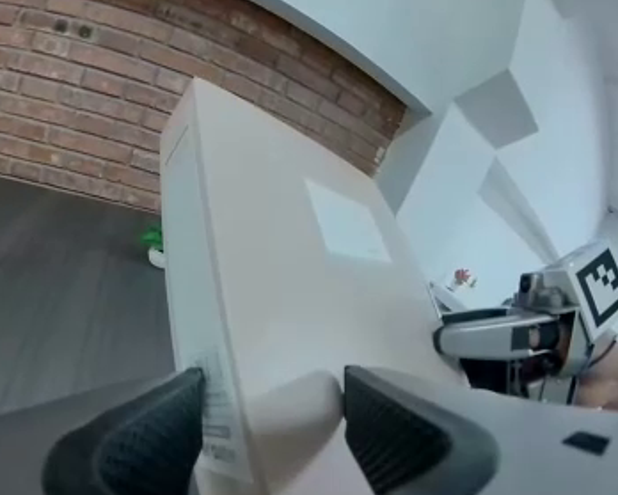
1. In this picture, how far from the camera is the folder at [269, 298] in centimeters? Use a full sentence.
Judging by eye, the folder at [269, 298] is 9.9 centimeters from the camera.
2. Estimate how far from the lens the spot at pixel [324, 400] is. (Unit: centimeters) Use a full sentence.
The z-distance from the camera to the spot at pixel [324, 400] is 9.7 centimeters.
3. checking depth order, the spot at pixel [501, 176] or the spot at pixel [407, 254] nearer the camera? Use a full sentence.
When the spot at pixel [501, 176] and the spot at pixel [407, 254] are compared by distance to the camera, the closer is the spot at pixel [407, 254].
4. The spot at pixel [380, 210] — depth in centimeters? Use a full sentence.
The z-distance from the camera to the spot at pixel [380, 210] is 19.8 centimeters.
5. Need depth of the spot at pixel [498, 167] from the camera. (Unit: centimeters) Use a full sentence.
The spot at pixel [498, 167] has a depth from the camera of 117.4 centimeters.
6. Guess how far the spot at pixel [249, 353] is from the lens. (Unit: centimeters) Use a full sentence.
The depth of the spot at pixel [249, 353] is 8.4 centimeters.
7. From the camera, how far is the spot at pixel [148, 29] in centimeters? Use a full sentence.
Measured from the camera, the spot at pixel [148, 29] is 49.3 centimeters away.
